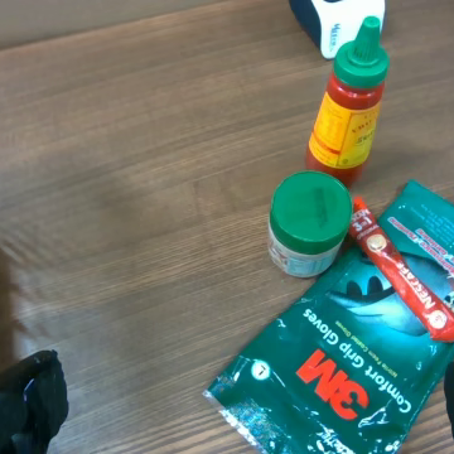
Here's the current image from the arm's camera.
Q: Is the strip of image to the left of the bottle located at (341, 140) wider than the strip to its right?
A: yes
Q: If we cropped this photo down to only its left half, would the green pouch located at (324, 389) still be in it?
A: no
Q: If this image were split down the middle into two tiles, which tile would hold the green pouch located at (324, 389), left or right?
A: right
